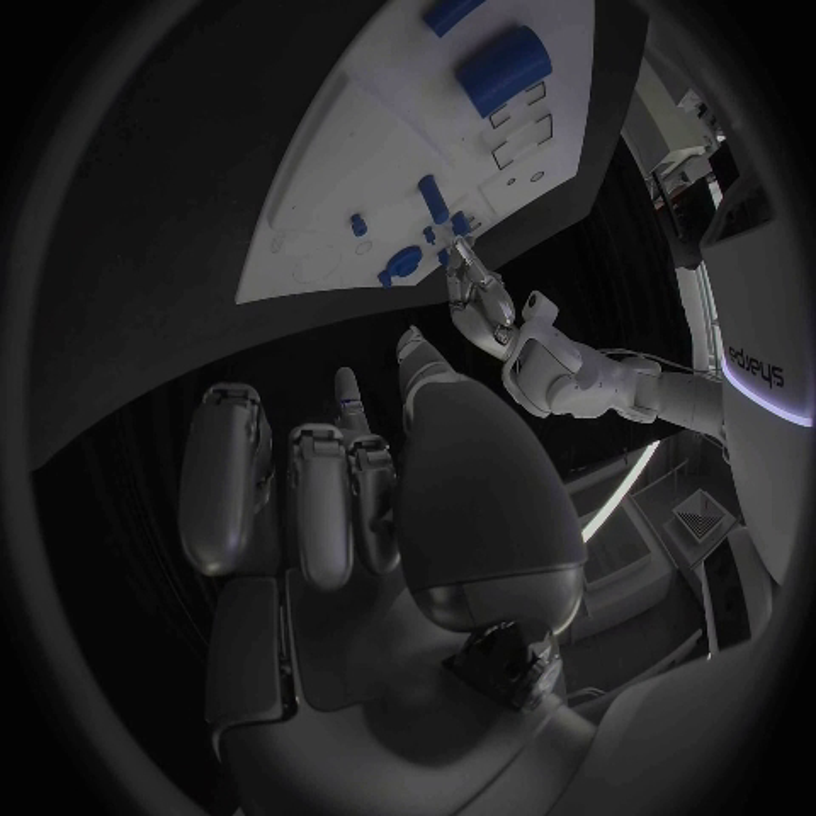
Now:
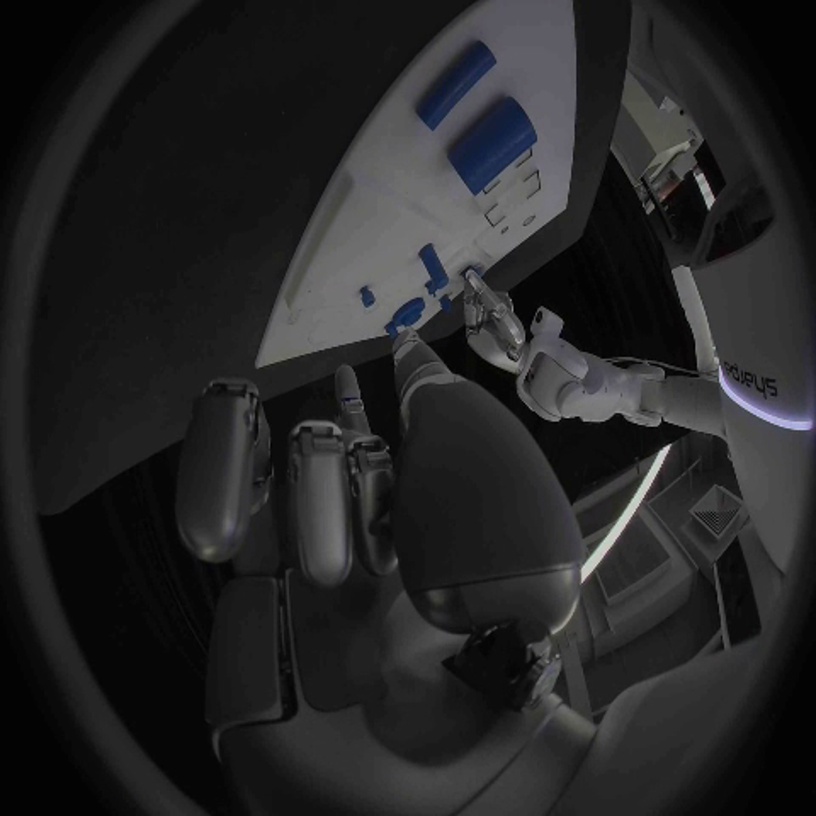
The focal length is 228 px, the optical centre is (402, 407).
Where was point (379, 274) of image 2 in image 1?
[374, 201]
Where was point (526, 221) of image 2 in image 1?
[534, 177]
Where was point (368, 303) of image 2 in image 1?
[359, 233]
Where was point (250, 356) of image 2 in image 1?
[230, 290]
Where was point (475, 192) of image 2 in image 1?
[484, 116]
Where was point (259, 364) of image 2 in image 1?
[239, 300]
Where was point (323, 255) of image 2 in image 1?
[311, 163]
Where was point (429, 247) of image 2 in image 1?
[430, 179]
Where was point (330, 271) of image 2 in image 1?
[318, 185]
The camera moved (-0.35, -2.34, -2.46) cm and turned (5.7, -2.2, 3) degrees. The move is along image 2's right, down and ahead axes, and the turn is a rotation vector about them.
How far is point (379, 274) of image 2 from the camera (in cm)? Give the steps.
Same point in image 1: (374, 201)
Lens distortion: too large to triangulate
Depth ~ 21.5 cm
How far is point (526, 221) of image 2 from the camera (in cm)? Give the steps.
Same point in image 1: (534, 177)
Lens distortion: too large to triangulate
Depth ~ 26.9 cm
